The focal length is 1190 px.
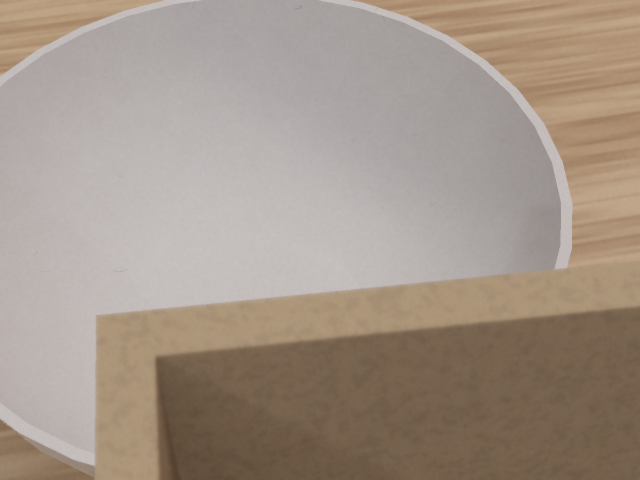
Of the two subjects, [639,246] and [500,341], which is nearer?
[500,341]

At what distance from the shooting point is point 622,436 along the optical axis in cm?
19.3

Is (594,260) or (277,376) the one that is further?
(594,260)

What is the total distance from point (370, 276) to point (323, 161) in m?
0.044

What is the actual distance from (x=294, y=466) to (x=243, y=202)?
0.219 m

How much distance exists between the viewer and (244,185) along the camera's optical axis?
0.401 meters

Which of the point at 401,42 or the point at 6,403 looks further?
the point at 401,42

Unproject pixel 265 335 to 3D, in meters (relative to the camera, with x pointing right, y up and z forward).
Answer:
(-0.007, -0.013, 0.164)

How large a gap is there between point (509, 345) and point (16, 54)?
1.113ft

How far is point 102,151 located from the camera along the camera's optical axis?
0.386 m

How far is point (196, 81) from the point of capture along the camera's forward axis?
394 mm

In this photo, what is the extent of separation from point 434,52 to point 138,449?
24.1 centimetres

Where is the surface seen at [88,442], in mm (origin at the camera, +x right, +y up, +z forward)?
(-62, -54, 320)

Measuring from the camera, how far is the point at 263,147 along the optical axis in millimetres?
401

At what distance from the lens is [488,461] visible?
19.5cm

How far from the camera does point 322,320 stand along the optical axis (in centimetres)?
16.6

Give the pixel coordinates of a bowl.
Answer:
[247, 178]

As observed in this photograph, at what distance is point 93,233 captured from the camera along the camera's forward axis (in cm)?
38.2
